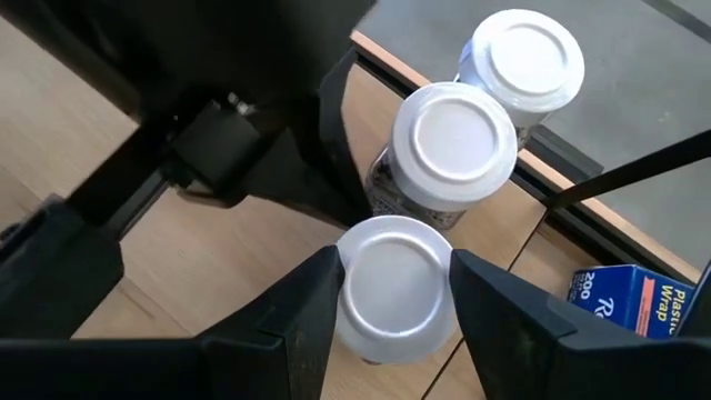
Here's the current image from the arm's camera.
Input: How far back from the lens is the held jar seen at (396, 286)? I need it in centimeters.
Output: 10.7 centimeters
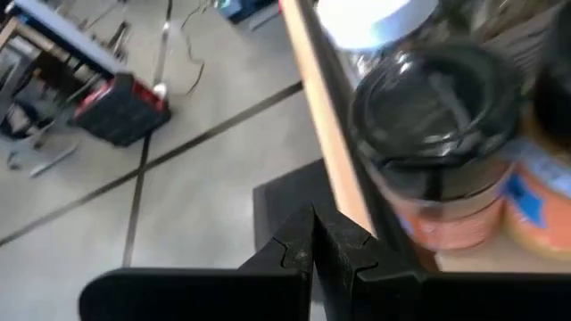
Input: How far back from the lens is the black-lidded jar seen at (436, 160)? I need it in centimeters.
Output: 7.9 centimeters
